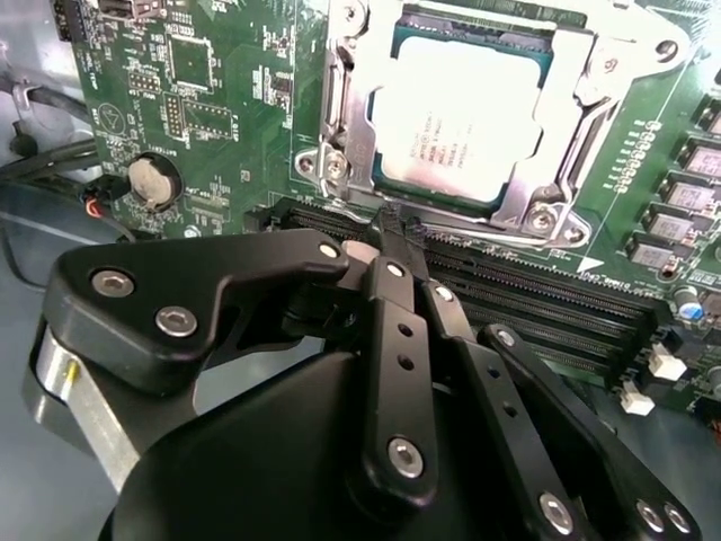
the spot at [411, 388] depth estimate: 3.0 inches
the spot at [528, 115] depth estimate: 4.9 inches
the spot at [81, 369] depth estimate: 2.7 inches
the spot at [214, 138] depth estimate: 6.6 inches
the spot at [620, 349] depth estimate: 6.3 inches
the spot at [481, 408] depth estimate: 3.2 inches
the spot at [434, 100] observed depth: 5.0 inches
